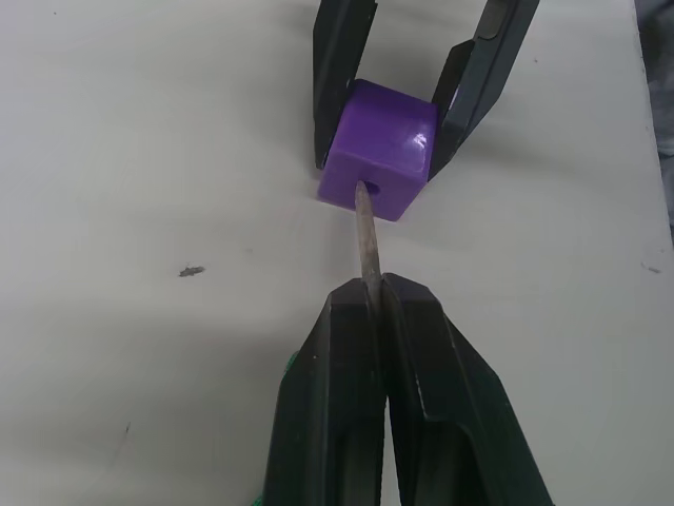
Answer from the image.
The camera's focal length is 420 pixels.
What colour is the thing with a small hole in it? The thing with a small hole in it is purple.
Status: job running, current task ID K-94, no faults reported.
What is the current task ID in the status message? The current task ID is K-94.
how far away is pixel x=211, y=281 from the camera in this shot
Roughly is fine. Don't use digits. thirteen centimetres
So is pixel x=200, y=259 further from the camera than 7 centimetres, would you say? yes
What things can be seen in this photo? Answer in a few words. Purple cube, thin pointed stick, black gripper jaws, white surface, bits of green.
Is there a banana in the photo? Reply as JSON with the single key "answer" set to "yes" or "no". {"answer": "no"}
